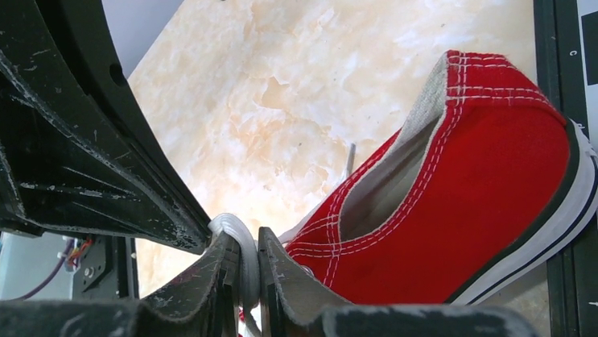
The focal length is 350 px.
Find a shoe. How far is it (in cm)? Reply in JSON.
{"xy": [466, 201], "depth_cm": 12.6}
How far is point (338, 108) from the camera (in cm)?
26.3
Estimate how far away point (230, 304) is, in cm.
9.9
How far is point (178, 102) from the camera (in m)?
0.45
